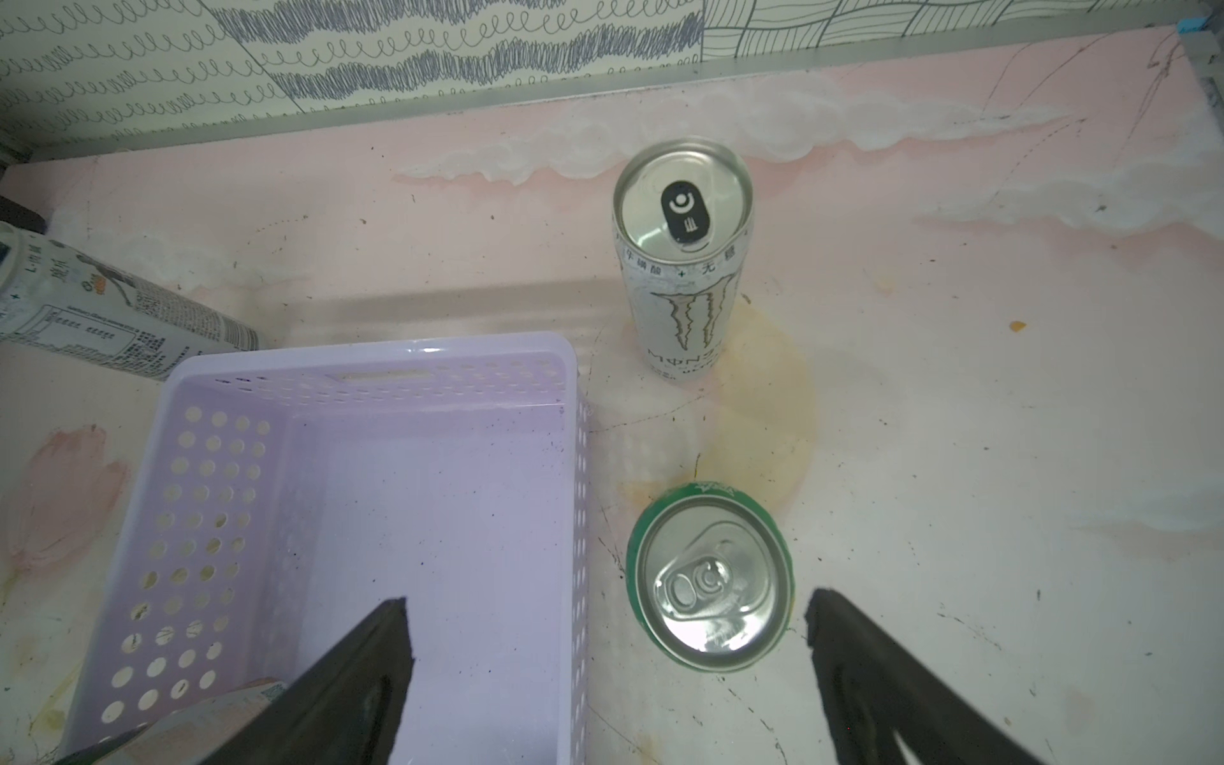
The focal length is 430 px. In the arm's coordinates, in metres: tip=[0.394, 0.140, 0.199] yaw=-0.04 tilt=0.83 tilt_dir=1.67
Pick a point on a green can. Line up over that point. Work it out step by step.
Green can: pixel (712, 575)
Going straight down, the gripper lands at: (634, 589)
Gap right in the image ≈ 0.028 m
Gap up in the image ≈ 0.005 m
Image right, in the arm's axes = (cos(yaw), sin(yaw)) = (cos(-0.04), sin(-0.04)) = (0.999, -0.040)
Image up, in the arm's axes = (-sin(yaw), cos(yaw)) = (0.040, 0.999)
Move = gap right * image right + gap up * image up = 0.028 * (0.999, -0.040) + 0.005 * (0.040, 0.999) = (0.028, 0.004) m
Target = tip + move = (0.394, 0.140) + (0.028, 0.004) = (0.422, 0.144) m
Distance to move = sqrt(0.028^2 + 0.004^2) = 0.028 m
Already lined up (within 0.02 m)? 0.028 >= 0.02, so no
